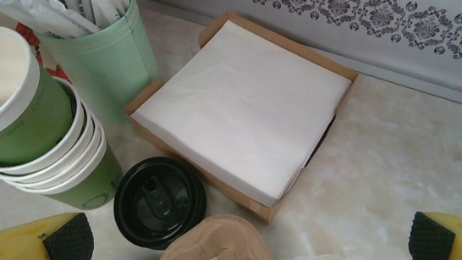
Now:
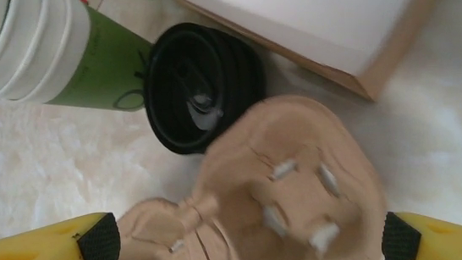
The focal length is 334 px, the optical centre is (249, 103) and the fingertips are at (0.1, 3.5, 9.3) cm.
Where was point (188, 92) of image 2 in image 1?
[151, 202]
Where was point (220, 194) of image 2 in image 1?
out of view
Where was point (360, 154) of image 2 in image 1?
[268, 252]
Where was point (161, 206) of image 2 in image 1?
out of view
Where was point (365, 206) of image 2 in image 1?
out of view
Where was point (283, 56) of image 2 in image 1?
[218, 190]
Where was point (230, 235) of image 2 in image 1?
out of view
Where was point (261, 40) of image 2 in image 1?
[210, 177]
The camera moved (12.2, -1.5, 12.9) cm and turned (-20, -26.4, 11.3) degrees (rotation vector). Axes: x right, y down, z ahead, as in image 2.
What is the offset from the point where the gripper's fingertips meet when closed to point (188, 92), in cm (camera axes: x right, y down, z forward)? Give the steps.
Match in image 1: (151, 202)
Lens distortion: small
With the camera's turn undone = (151, 202) rotated by (20, 26.4, -11.3) degrees = (318, 82)
Disparity in x = 318 − 188 = 130 px
Pixels from centre = 318 − 249 = 69 px
Depth = (focal length × move right − pixels from centre × move ahead) / disparity = (334 × 12.2 − 69 × 12.9) / 130 = (4074.8 − 890.1) / 130 = 3184.7 / 130 = 24.5 cm
Right of the camera = (x − centre x) × depth / focal length = (188 − 249) × 24.5 / 334 = -4.5 cm
Down from the camera = (y − centre y) × depth / focal length = (92 − 103) × 24.5 / 334 = -0.8 cm
From the fingertips = (right, down, depth) − fingertips = (-4.5, -0.8, 24.5) − (0.1, 3.5, 9.3) = (-4.6, -4.3, 15.2) cm
Between the fingers? no
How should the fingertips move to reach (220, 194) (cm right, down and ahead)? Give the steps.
Match in image 1: out of view, so can't triangulate
Estimated depth ≈ 21.7 cm
Right of the camera = (x − centre x) × depth / focal length = (220 − 249) × 21.7 / 334 = -1.9 cm
Down from the camera = (y − centre y) × depth / focal length = (194 − 103) × 21.7 / 334 = 5.9 cm
From the fingertips = (right, down, depth) − fingertips = (-1.9, 5.9, 21.7) − (0.1, 3.5, 9.3) = (-2.0, 2.4, 12.4) cm
Between the fingers? no
